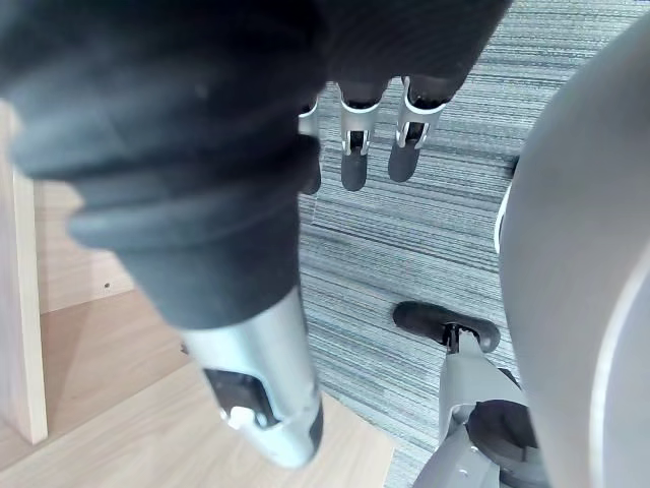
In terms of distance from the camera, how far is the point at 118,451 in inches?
17.40

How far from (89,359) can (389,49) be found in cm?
70.4

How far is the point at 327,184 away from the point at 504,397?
499 mm

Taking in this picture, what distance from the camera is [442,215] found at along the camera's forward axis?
589 mm

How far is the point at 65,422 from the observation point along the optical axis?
45.0cm

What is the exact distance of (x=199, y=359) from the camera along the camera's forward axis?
57 mm

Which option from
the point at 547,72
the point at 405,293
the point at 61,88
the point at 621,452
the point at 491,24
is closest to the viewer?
the point at 61,88

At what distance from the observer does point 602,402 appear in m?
0.075

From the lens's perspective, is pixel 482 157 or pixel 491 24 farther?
pixel 482 157

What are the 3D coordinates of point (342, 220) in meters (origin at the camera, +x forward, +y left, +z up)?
(0.678, -0.058, 0.078)

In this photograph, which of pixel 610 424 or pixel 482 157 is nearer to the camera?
pixel 610 424

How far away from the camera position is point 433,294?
24.48 inches

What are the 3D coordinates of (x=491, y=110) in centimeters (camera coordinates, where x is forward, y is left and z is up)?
(52.7, -29.8, 24.8)

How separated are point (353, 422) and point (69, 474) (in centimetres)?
48.3

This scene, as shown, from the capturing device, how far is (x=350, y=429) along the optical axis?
24.99 inches

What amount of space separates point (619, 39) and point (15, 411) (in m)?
0.651

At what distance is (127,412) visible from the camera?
49.8 cm

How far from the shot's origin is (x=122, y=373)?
1.848 ft

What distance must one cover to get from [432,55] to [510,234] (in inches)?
2.53

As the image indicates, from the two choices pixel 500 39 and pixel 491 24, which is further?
pixel 500 39

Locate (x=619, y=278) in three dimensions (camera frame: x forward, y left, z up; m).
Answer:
(0.066, -0.065, -0.005)

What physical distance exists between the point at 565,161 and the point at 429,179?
542mm

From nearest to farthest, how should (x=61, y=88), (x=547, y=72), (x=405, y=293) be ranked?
1. (x=61, y=88)
2. (x=547, y=72)
3. (x=405, y=293)
